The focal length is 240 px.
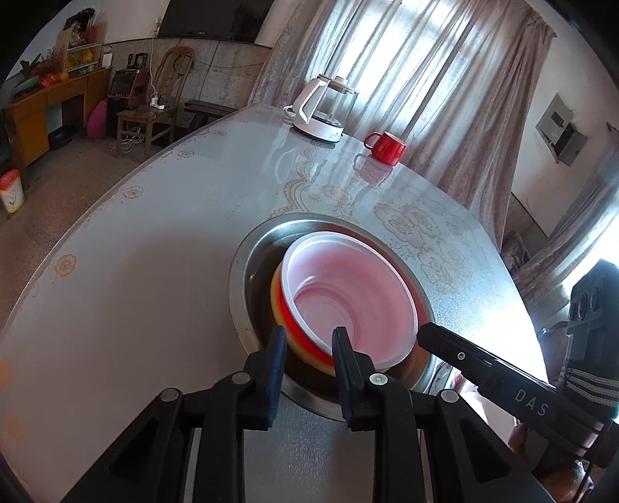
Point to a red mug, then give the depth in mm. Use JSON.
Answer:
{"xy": [385, 147], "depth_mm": 597}

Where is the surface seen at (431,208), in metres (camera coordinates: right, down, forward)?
(0.330, -0.163, 0.553)

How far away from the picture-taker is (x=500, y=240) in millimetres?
1610

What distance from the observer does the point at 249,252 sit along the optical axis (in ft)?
0.497

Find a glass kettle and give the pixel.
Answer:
[321, 112]

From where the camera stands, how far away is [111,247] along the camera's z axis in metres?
0.161

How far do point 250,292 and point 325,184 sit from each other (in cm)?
29.2

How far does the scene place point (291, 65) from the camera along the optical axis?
48.39 inches

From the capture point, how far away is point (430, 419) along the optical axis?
0.062m

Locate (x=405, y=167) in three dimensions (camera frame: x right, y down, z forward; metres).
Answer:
(0.342, -0.358, 0.723)

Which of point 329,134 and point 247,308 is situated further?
point 329,134

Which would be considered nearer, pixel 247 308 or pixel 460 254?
pixel 247 308

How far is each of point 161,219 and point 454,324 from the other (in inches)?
15.24

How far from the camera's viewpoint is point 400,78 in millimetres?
1164

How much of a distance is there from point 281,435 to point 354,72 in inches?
73.40

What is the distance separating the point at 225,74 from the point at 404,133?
147.7cm

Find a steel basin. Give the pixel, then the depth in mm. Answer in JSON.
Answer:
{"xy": [248, 271], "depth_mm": 144}

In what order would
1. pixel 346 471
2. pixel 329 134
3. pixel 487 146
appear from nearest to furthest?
pixel 346 471 < pixel 329 134 < pixel 487 146

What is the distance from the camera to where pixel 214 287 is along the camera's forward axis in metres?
0.186

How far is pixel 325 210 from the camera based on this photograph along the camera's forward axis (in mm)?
325
